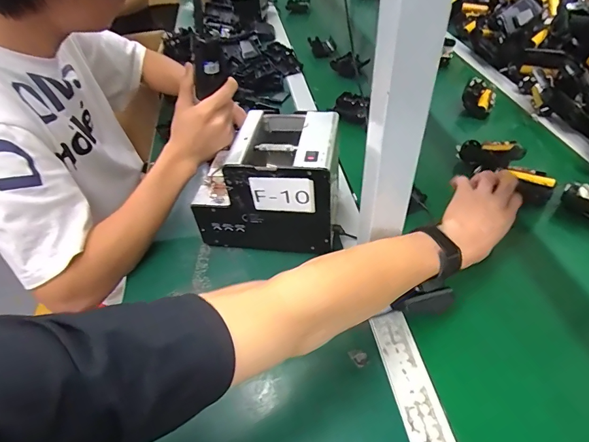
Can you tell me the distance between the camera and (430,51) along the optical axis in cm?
27.7

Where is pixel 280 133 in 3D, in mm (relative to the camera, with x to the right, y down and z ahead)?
(-19, -120, 514)

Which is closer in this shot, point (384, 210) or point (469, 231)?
point (384, 210)

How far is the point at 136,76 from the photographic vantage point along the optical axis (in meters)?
0.750

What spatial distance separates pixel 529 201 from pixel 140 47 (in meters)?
0.752

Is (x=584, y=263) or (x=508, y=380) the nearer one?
(x=508, y=380)

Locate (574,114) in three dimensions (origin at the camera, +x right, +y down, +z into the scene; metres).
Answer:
(0.492, -0.187, 0.662)

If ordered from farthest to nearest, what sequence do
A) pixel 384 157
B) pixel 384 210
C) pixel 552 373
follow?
pixel 552 373
pixel 384 210
pixel 384 157

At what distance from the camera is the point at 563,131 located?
68.9cm

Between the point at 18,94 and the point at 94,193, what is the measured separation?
0.592 ft

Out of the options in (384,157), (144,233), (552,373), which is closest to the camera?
(384,157)

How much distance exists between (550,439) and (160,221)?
0.538 metres

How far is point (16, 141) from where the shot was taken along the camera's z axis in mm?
420

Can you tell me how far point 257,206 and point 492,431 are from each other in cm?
37.0

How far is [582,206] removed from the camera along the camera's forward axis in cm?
53.1

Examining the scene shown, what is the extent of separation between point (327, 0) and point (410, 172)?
1039 mm

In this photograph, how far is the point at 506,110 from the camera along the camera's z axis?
0.750 meters

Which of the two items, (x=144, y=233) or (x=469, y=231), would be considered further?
(x=144, y=233)

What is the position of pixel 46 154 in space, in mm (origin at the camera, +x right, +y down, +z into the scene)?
(-303, -81, 461)

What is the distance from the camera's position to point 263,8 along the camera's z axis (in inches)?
46.34

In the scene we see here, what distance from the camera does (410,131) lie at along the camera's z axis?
0.323 m

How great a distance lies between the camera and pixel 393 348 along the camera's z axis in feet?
1.377

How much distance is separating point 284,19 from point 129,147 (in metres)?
0.788
